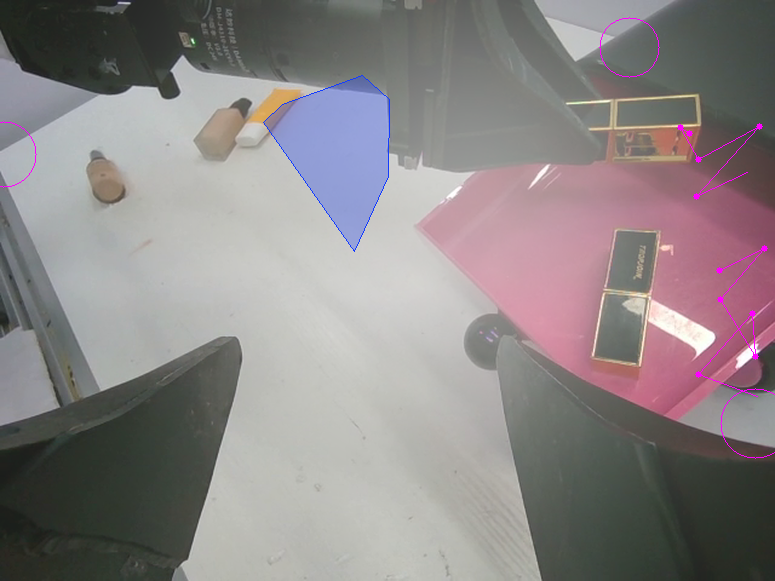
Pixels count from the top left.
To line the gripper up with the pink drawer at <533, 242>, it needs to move 93 millimetres right.
